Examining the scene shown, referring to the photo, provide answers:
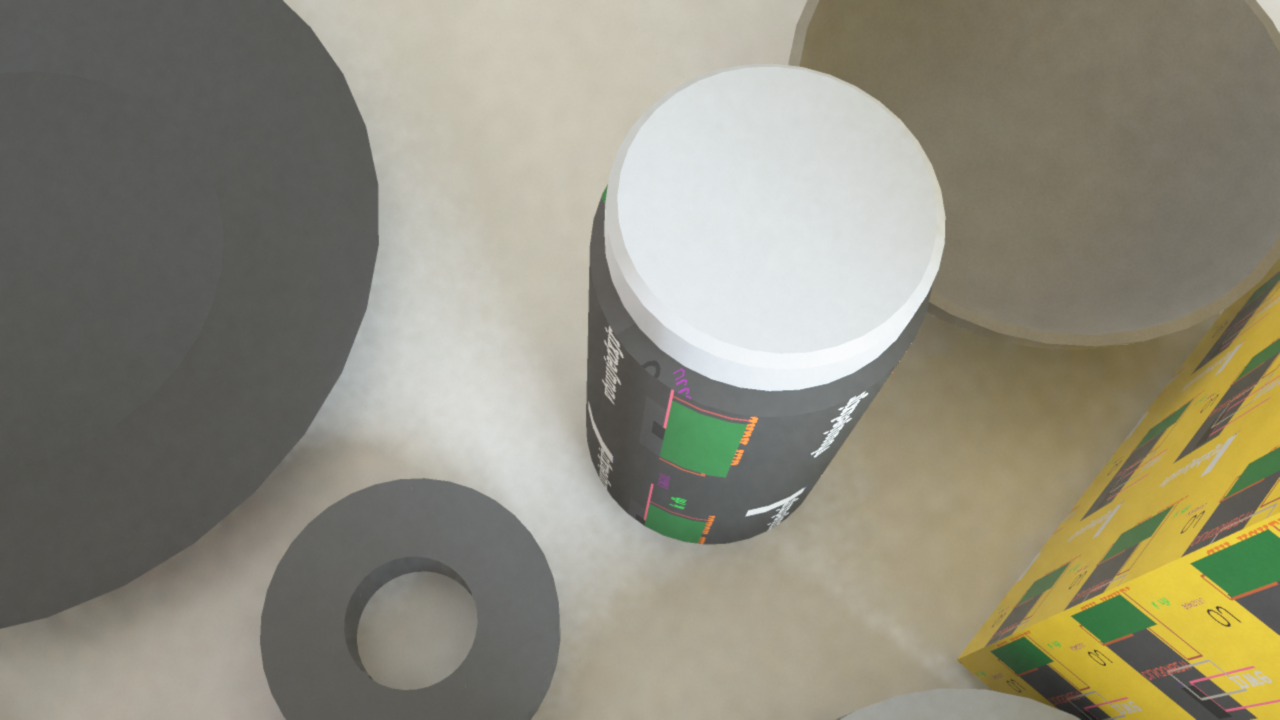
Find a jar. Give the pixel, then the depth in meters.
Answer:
[750,293], 0.214 meters

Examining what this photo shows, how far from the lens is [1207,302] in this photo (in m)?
0.316

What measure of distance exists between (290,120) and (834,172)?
192 mm

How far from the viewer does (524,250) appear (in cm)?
36.1

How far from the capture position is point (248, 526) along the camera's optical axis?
329 millimetres

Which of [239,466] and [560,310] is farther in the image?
[560,310]

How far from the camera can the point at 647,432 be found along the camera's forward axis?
10.21 inches

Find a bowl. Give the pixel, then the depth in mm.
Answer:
[1078, 153], 377 mm

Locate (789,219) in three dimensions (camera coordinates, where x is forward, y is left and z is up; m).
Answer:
(0.219, -0.026, 0.024)

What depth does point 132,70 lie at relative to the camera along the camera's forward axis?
14.52 inches

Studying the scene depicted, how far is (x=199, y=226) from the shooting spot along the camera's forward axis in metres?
0.355

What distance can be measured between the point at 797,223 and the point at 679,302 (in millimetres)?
26

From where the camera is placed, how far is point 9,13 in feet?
1.211

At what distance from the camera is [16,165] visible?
359 millimetres

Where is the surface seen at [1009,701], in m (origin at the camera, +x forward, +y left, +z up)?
(0.276, -0.081, -0.075)

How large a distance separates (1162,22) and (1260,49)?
0.030 m

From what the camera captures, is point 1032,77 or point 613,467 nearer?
point 613,467

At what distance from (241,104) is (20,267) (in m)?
0.076

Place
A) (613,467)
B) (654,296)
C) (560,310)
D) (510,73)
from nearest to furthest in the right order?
(654,296) < (613,467) < (560,310) < (510,73)
